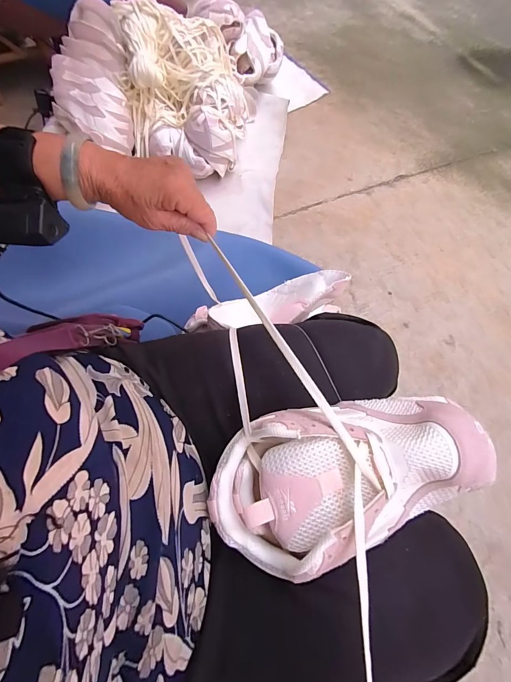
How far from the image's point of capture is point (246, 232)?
3.052 feet

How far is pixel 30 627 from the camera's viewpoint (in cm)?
17.8

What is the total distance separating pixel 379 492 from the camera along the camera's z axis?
28.1 cm

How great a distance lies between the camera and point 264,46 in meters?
1.02

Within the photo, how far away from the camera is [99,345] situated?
0.38 m

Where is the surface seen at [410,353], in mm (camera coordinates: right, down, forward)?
(389, 21, 827)

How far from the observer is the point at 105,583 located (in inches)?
8.77

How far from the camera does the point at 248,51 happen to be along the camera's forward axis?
963 mm

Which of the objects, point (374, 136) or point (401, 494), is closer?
point (401, 494)

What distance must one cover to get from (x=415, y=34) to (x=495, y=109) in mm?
515

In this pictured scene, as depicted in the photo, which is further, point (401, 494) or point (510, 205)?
point (510, 205)

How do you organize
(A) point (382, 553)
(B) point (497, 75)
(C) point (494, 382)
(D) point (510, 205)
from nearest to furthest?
1. (A) point (382, 553)
2. (C) point (494, 382)
3. (D) point (510, 205)
4. (B) point (497, 75)

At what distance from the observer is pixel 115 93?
0.82m

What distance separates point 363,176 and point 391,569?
1048 millimetres

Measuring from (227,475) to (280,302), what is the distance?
1.084ft

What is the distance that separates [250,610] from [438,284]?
85.1cm

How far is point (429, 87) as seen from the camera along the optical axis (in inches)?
45.93

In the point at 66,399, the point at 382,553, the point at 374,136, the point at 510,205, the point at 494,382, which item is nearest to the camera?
the point at 66,399

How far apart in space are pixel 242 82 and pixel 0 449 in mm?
1237

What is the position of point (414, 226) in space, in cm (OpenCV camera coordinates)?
(48.5, -35.6, 95.0)

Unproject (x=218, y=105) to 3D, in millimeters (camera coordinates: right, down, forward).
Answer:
(-106, -684, 864)

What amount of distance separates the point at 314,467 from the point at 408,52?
1.70 m

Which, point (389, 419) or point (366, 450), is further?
point (389, 419)
